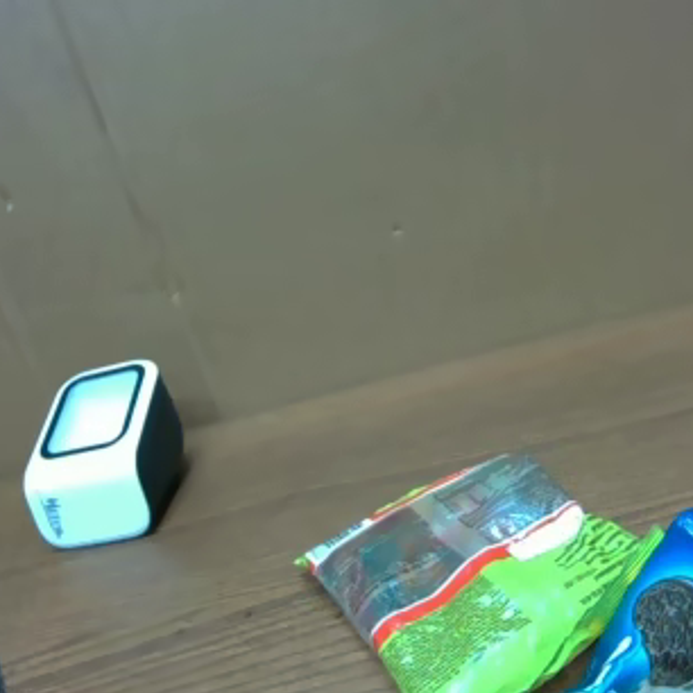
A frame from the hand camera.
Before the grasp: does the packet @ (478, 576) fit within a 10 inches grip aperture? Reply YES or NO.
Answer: YES.
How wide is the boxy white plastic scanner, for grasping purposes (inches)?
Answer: ~4 inches.
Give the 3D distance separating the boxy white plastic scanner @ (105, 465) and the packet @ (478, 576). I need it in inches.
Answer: ~11 inches.
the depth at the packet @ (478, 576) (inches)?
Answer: ~13 inches.
